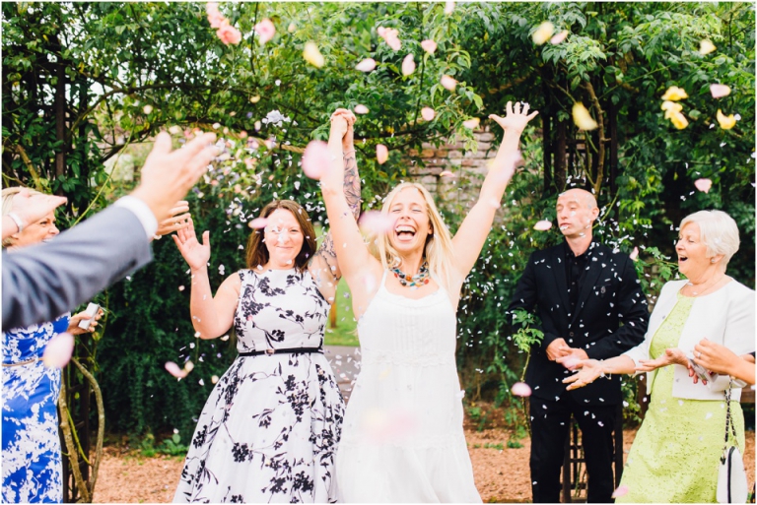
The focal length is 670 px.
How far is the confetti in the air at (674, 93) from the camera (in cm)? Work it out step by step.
Edge pixels: (662, 95), (688, 97)
Actual size ≈ 13.5 cm
Size in the image = √((688 - 662)² + (97 - 95)²) = 26 px
Distance = focal length · actual size / size in the image = 670 · 13.5 / 26 = 347.9 cm
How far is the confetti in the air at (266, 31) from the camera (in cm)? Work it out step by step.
Edge pixels: (255, 34), (273, 23)
Actual size ≈ 11.6 cm
Size in the image = √((273 - 255)² + (34 - 23)²) = 21 px
Distance = focal length · actual size / size in the image = 670 · 11.6 / 21 = 370.1 cm
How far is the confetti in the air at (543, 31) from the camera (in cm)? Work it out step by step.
Edge pixels: (552, 23), (533, 43)
Actual size ≈ 13.2 cm
Size in the image = √((552 - 533)² + (43 - 23)²) = 28 px
Distance = focal length · actual size / size in the image = 670 · 13.2 / 28 = 315.9 cm
